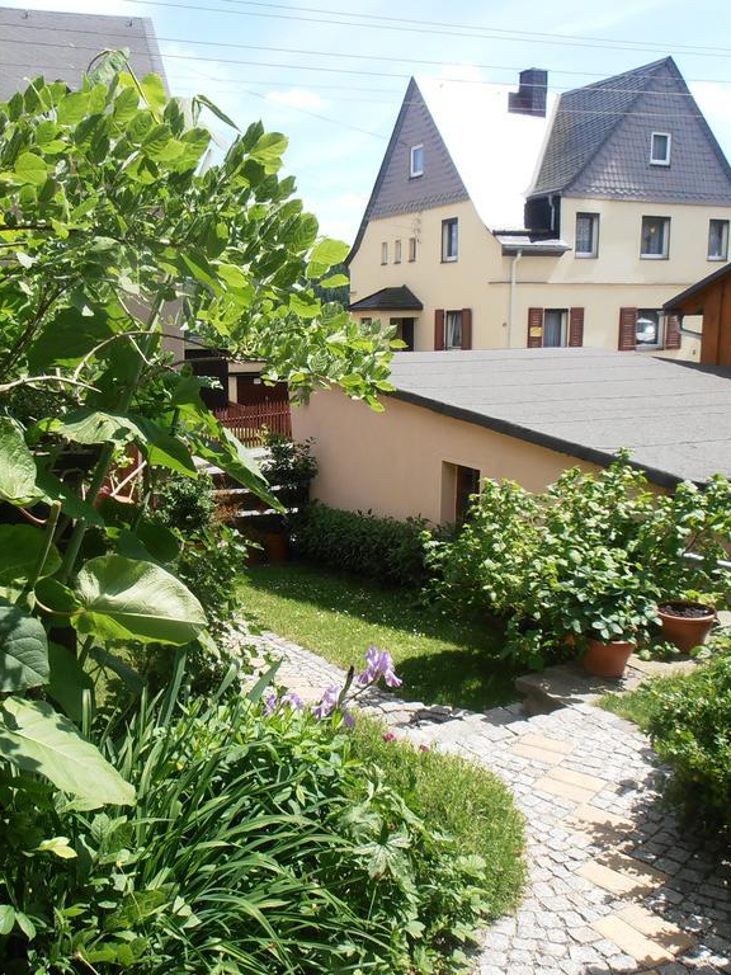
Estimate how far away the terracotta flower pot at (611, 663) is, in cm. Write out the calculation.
Edge pixels: (583, 657), (630, 657)
True size: about 34.3 cm
Apparent size = 630 - 583 = 47 px
Focal length: about 850 px
Distance from the camera = focal length * true size / apparent size = 850 * 34.3 / 47 = 620.3 cm
